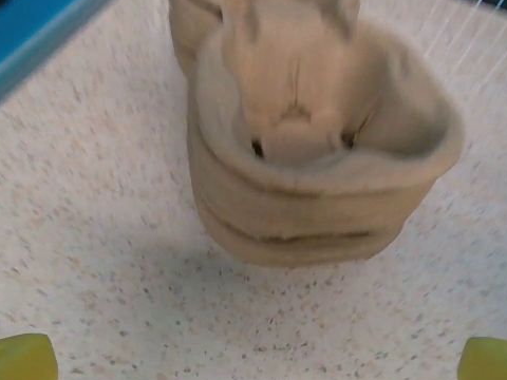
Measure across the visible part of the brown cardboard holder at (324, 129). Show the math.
Actual size ≈ 12.0 cm
Edges: (325, 12), (325, 263)
Size in pixels = 263 - 12 = 251 px
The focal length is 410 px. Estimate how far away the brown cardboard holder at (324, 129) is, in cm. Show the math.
Distance from the camera = focal length * actual size / size in pixels = 410 * 12.0 / 251 = 19.6 cm
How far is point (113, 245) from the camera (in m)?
0.225
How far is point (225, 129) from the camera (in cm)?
14.7
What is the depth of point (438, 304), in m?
0.231
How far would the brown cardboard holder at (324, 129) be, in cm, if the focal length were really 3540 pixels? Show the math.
Distance from the camera = focal length * actual size / size in pixels = 3540 * 12.0 / 251 = 169.2 cm
